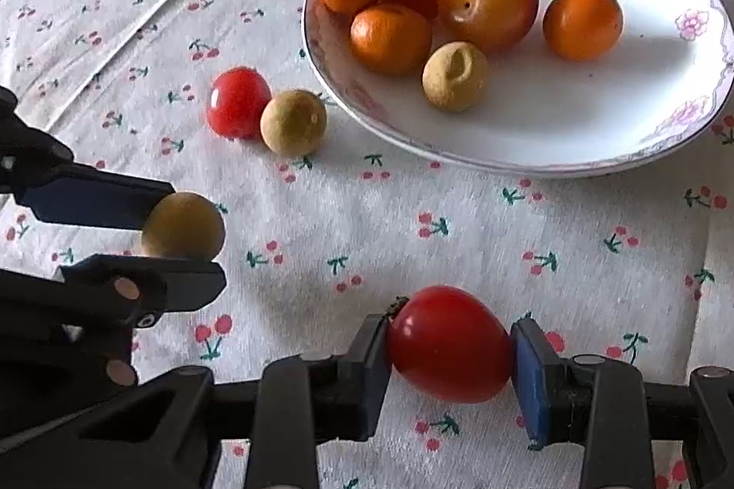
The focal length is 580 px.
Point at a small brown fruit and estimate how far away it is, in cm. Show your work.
Position in the image: (296, 120)
Opposite edges: (260, 123), (326, 123)
Size in pixels = 326 − 260 = 66 px
Real size ≈ 2.4 cm
Distance from the camera = focal length × real size ÷ size in pixels = 580 × 2.4 ÷ 66 = 21.1 cm
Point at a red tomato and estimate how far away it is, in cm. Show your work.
Position in the image: (450, 346)
Opposite edges: (404, 307), (501, 388)
Size in pixels = √((501 − 404)² + (388 − 307)²) = 126 px
Real size ≈ 3.0 cm
Distance from the camera = focal length × real size ÷ size in pixels = 580 × 3.0 ÷ 126 = 13.8 cm
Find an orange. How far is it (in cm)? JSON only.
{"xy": [582, 23], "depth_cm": 21.8}
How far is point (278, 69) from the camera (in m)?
0.24
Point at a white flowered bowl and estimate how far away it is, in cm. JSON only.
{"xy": [548, 117], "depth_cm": 22.1}
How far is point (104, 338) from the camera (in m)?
0.10
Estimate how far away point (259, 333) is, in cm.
17.7
